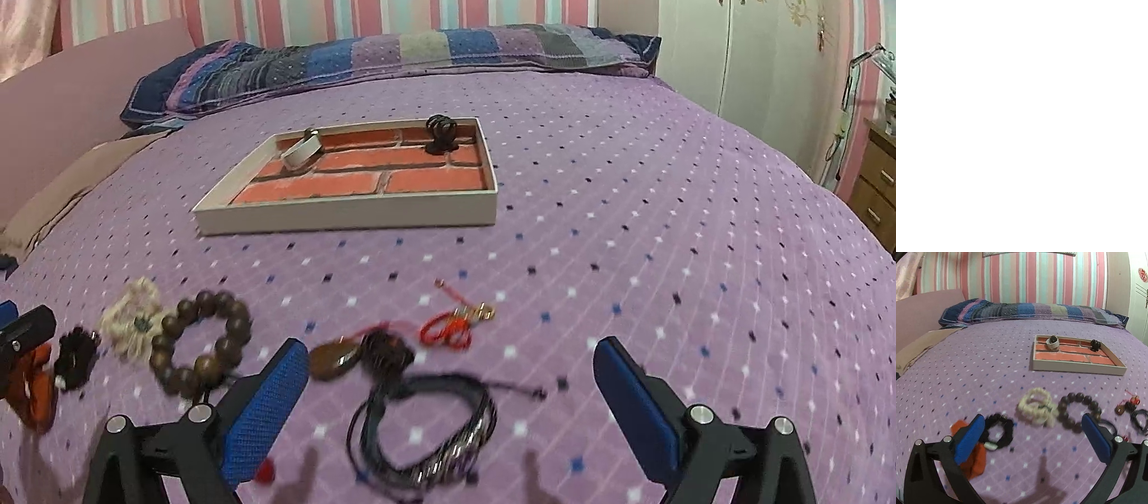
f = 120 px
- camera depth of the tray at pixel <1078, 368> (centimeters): 32.4
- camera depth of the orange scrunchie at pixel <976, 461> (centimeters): 13.3
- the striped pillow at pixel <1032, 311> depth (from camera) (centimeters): 101.4
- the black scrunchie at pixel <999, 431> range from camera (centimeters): 19.7
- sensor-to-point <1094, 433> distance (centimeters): 7.5
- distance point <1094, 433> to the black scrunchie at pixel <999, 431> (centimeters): 16.5
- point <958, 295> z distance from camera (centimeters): 130.8
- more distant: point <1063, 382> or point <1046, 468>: point <1063, 382>
